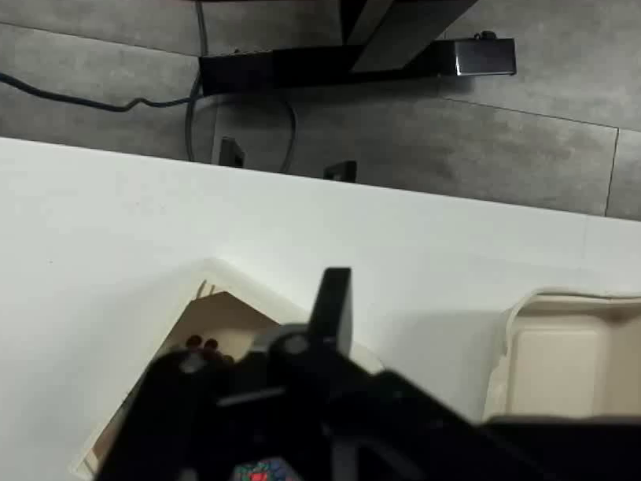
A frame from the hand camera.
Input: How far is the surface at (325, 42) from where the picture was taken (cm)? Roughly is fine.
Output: 124 cm
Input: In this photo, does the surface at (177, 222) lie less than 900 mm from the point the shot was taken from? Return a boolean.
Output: true
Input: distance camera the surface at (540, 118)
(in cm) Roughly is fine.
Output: 126 cm
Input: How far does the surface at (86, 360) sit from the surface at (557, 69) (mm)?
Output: 1192 mm
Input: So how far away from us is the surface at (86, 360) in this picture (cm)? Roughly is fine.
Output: 39 cm
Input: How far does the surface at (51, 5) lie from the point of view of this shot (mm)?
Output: 1205 mm
